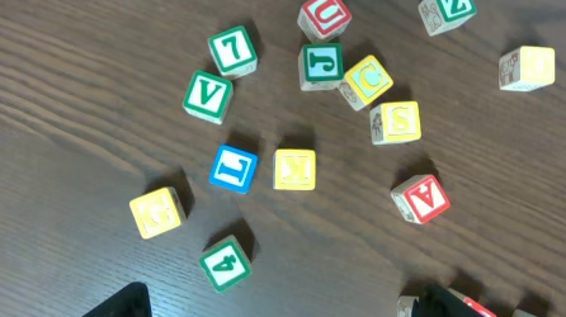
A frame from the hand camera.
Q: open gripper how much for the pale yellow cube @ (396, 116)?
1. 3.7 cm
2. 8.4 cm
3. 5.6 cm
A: 1
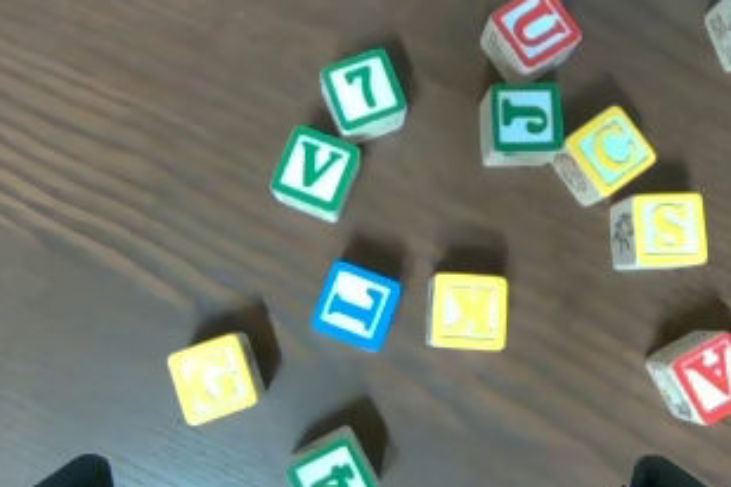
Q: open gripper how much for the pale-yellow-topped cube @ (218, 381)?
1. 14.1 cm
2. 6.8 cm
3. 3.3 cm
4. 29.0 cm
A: 3
